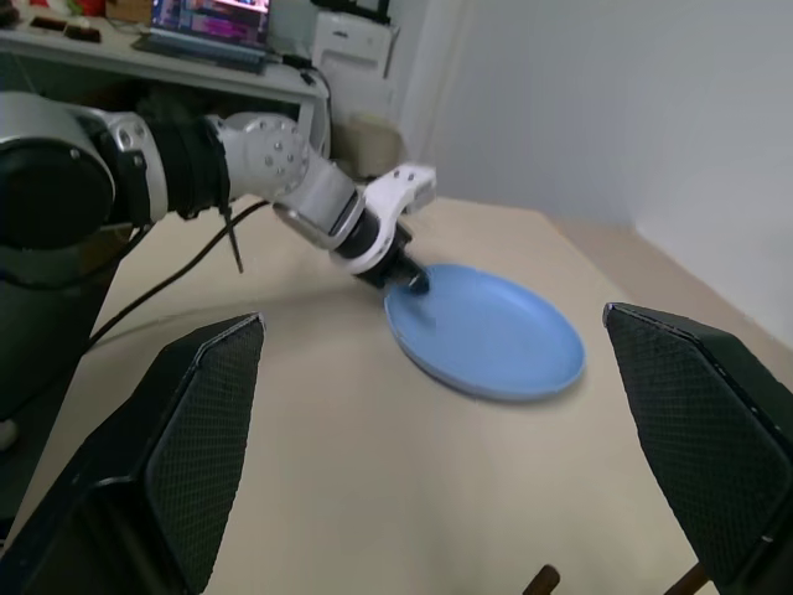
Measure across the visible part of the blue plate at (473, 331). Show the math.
Physical span ~ 18.5 cm
Opposite edges: (386, 299), (582, 372)
Span in pixels = sqrt((582 - 386)**2 + (372 - 299)**2) = 209 px
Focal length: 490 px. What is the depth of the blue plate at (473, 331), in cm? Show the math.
Distance from the camera = focal length * physical span / span in pixels = 490 * 18.5 / 209 = 43.4 cm
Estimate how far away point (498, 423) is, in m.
0.376
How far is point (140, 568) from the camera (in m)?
0.059
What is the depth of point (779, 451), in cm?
5.9
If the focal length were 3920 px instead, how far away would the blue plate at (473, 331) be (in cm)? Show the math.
Distance from the camera = focal length * physical span / span in pixels = 3920 * 18.5 / 209 = 347.0 cm
